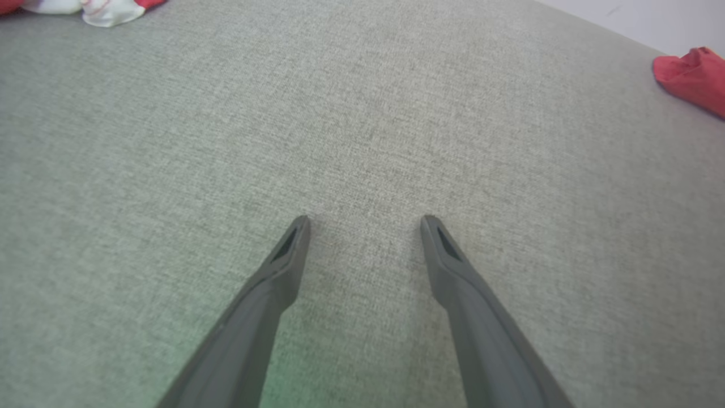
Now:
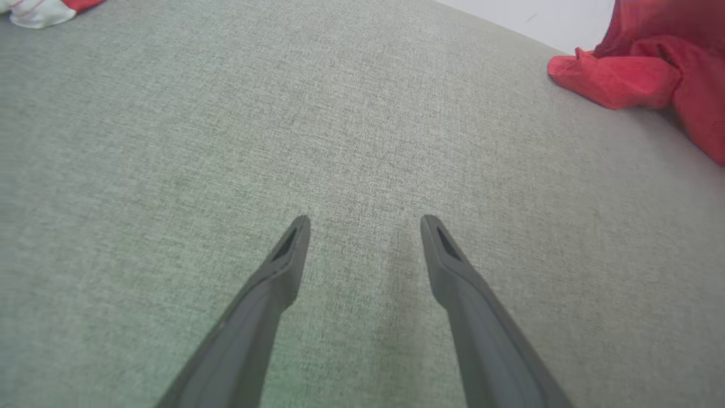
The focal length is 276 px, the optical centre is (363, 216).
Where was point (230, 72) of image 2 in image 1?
[301, 76]
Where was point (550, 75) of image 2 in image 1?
[659, 80]
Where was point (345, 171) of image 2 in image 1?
[432, 198]
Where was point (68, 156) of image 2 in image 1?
[132, 169]
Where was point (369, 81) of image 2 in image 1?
[455, 87]
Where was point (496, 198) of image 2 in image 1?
[613, 239]
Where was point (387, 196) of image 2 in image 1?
[482, 231]
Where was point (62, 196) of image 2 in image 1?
[124, 215]
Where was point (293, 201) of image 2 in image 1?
[373, 233]
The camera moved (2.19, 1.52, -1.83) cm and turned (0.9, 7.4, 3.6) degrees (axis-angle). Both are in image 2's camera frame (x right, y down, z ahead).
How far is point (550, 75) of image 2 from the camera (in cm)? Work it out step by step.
Match in image 1: (659, 80)
Lens distortion: too large to triangulate
Depth ≈ 23.3 cm
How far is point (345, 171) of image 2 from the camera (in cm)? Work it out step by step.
Match in image 1: (432, 198)
Lens distortion: small
With the camera's turn undone = (432, 198) rotated by (-0.9, -7.4, -3.6) degrees = (394, 200)
Shift in x = 394 − 345 = 49 px
Pixels from centre = 394 − 363 = 31 px
Depth = (focal length × move right − pixels from centre × move ahead) / shift = (276 × 2.19 − 31 × (-1.83)) / 49 = (604.44 − (-56.73)) / 49 = 661.17 / 49 = 13.5 cm
